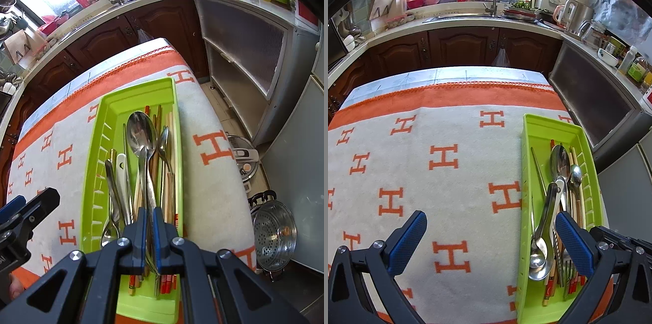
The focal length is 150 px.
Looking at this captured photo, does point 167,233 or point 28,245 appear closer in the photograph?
point 167,233

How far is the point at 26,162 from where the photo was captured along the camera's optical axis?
0.324 meters

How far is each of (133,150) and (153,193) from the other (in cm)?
6.0

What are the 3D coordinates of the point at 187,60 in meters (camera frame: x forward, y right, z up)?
(0.830, 0.183, 0.668)

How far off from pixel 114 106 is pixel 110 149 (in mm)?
76

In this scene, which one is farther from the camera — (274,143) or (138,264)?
(274,143)

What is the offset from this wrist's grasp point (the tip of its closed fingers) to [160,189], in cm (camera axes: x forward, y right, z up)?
(5.4, 0.9, 1.2)

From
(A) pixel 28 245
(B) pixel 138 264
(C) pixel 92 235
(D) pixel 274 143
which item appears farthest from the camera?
(D) pixel 274 143

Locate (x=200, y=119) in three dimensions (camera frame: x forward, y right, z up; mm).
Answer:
(204, 55, 59)

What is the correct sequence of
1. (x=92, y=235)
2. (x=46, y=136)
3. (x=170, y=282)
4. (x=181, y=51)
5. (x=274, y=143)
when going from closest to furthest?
(x=170, y=282) < (x=92, y=235) < (x=46, y=136) < (x=274, y=143) < (x=181, y=51)

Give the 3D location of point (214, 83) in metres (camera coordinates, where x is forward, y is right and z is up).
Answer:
(0.917, 0.373, 0.549)

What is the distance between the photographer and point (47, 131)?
32.7 cm

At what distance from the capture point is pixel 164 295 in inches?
5.15

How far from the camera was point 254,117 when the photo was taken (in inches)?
23.95

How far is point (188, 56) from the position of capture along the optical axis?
0.804m

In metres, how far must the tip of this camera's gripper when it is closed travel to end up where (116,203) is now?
0.064

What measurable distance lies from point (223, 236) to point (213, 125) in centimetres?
14.2

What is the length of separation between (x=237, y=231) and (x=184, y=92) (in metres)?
0.214

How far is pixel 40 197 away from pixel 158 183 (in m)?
0.131

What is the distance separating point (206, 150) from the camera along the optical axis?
0.612 feet

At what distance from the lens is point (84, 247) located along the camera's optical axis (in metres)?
0.141

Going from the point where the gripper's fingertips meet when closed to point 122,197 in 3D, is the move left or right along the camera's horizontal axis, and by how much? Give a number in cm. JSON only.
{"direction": "left", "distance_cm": 3.5}

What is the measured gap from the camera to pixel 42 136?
329 mm

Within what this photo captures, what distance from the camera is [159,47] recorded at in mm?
316

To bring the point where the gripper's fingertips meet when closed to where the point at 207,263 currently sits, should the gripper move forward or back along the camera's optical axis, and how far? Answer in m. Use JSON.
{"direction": "back", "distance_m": 0.064}

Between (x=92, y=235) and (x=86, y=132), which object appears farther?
(x=86, y=132)

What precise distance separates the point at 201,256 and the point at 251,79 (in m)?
0.626
